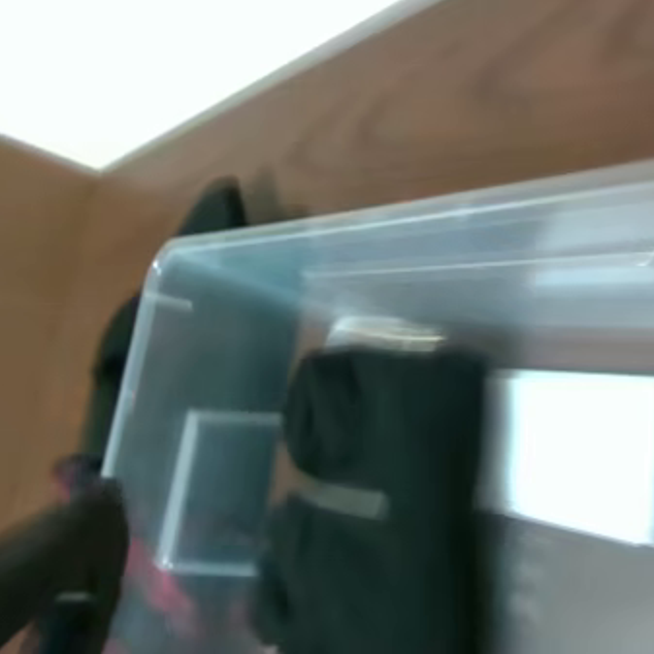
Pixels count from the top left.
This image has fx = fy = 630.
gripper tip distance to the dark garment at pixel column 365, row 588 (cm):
22.3
